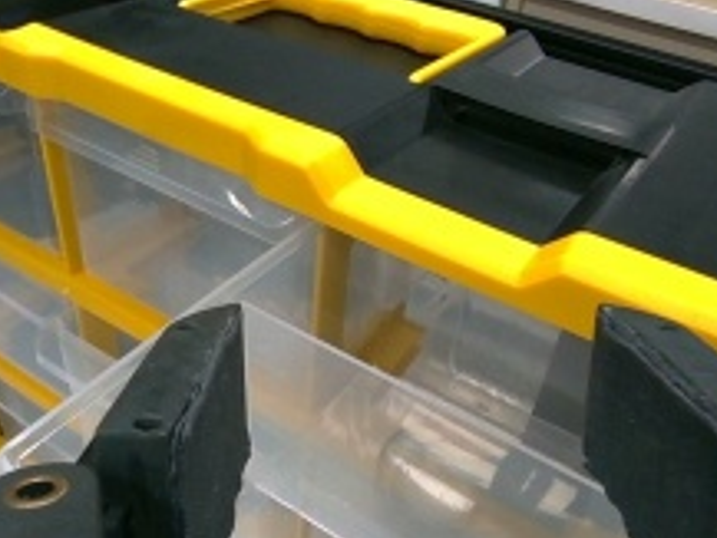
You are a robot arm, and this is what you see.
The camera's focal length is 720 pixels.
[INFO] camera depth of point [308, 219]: 19.1 centimeters.
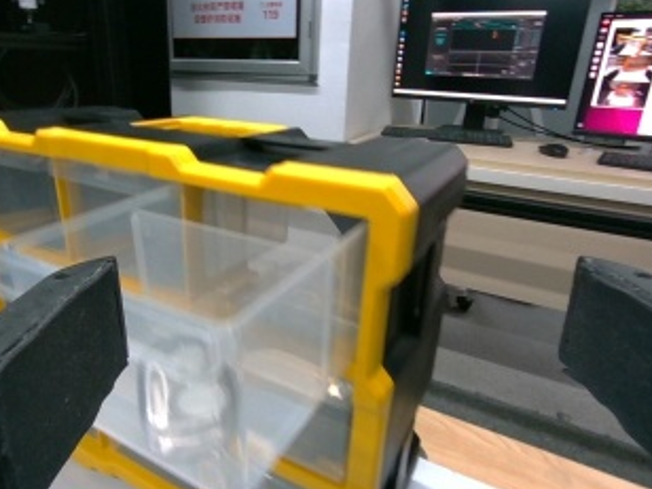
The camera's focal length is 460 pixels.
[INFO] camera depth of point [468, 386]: 155.9 centimeters.
